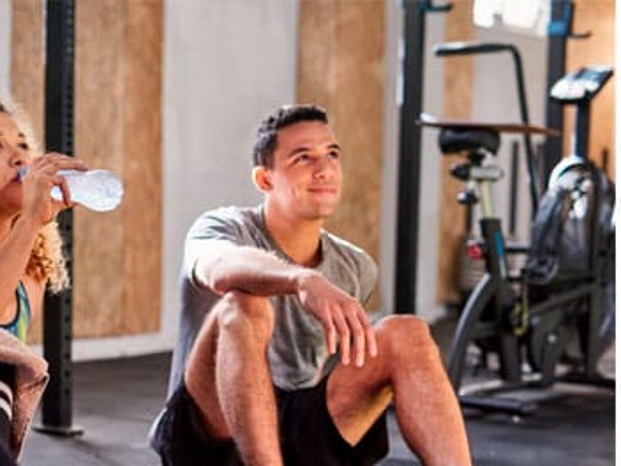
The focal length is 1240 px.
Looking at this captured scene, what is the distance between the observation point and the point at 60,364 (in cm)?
318

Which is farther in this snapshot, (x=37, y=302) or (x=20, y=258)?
(x=37, y=302)

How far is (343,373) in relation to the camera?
2121 mm

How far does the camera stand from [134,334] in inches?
182

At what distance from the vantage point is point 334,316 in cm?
172

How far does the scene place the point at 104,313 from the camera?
4.51 m

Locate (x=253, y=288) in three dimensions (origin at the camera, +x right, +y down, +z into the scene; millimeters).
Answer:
(-92, 90, 1994)

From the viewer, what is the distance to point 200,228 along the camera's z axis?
2193mm

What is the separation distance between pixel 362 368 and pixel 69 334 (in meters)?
1.27

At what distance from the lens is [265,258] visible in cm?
199

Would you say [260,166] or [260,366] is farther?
[260,166]

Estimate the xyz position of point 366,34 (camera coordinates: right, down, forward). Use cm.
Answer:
(24, -87, 547)

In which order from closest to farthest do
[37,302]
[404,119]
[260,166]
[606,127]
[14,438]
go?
[14,438]
[37,302]
[260,166]
[404,119]
[606,127]

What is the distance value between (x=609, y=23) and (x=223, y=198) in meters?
1.58

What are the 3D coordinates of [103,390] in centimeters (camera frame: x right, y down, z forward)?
(-65, 49, 383)

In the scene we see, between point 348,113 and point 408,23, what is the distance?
1.54 meters

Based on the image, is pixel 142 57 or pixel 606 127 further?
pixel 606 127

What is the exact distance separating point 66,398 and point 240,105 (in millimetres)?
1946

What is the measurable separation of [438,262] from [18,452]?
15.7 ft

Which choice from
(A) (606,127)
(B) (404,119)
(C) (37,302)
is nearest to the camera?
(C) (37,302)

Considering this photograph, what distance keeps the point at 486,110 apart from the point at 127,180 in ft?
7.99

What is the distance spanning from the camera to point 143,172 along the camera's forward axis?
457cm

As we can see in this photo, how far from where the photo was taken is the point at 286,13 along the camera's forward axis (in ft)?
16.6
